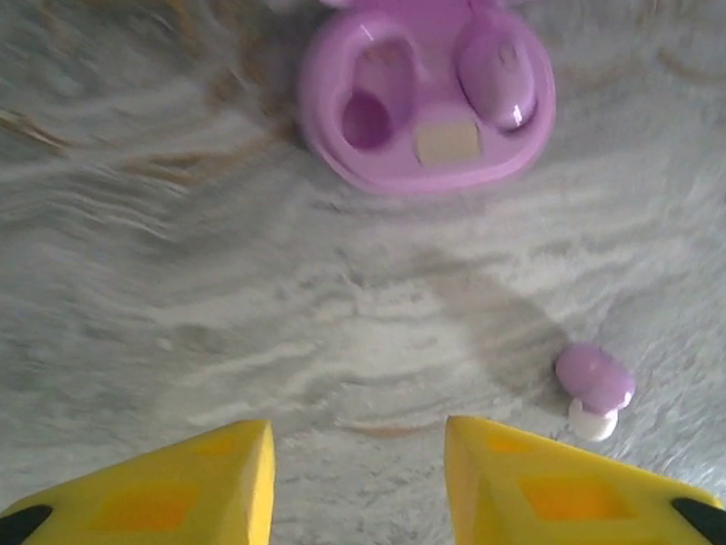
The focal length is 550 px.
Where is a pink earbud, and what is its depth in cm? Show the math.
Location: (493, 62)
Endpoints: (482, 34), (513, 128)
Size in the image = sqrt((513 - 482)^2 + (128 - 34)^2) = 99 px
Physical size ≈ 2.1 cm
Distance from the camera = focal length * physical size / size in the image = 550 * 2.1 / 99 = 11.7 cm
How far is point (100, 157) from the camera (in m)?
0.12
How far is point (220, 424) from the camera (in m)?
0.13
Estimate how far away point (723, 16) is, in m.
0.16
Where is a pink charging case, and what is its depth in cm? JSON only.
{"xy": [428, 83], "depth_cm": 11.8}
